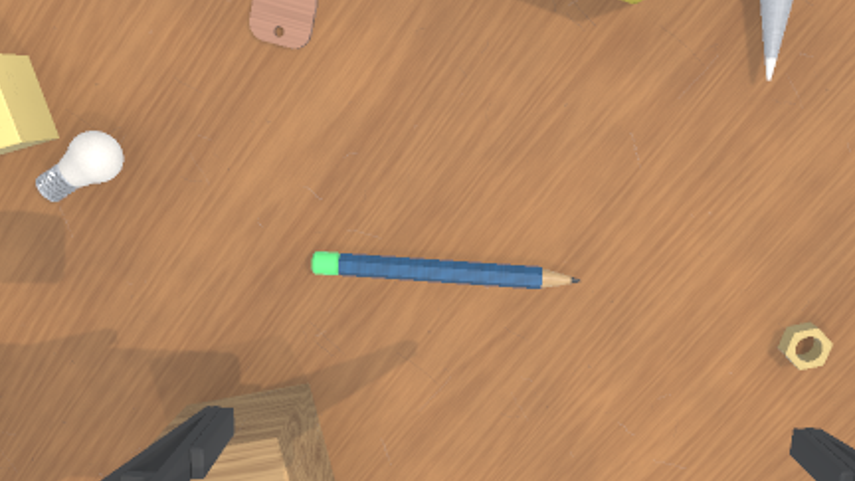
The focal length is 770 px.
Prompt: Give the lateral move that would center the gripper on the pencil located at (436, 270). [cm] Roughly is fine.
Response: left 2 cm

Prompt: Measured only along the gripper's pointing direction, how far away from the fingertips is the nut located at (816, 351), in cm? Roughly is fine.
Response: 16 cm

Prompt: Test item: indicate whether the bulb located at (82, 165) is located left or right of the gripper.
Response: left

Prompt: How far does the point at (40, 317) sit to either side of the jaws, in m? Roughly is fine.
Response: left 0.19 m

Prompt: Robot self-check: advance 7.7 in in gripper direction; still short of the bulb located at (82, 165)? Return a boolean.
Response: false

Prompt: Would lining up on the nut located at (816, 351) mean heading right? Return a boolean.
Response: true

